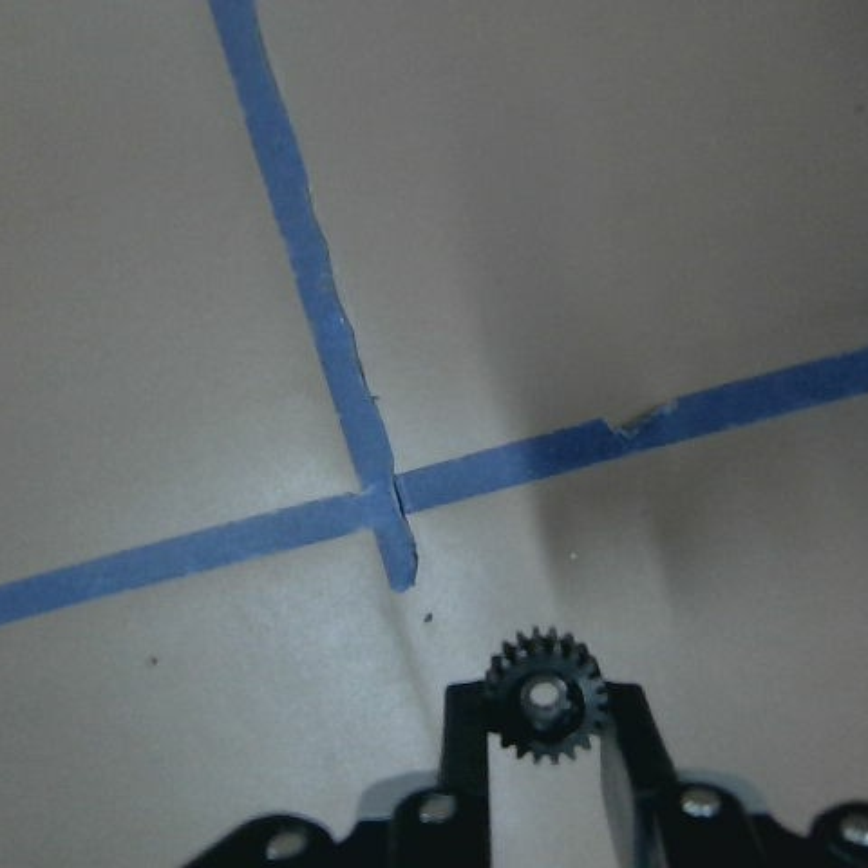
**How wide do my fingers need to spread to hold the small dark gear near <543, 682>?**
0.021 m

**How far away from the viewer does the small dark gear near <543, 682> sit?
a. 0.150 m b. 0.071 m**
a

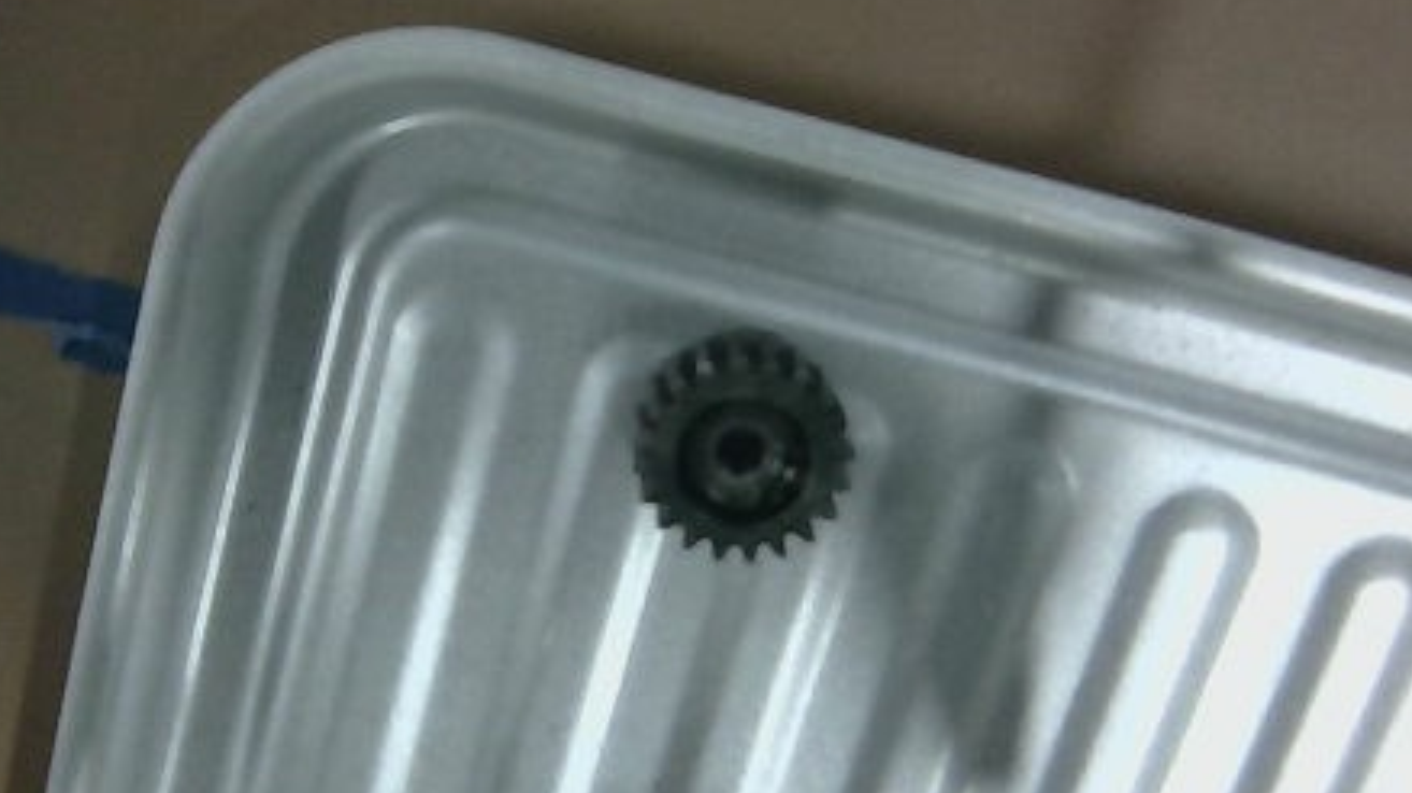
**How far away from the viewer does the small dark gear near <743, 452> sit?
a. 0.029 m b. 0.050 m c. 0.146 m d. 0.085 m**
c

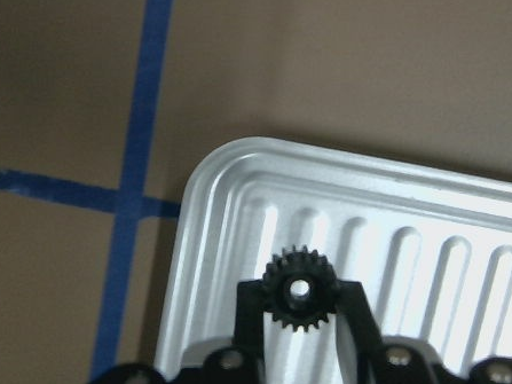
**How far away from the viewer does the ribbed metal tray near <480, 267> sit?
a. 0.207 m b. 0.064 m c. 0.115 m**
a

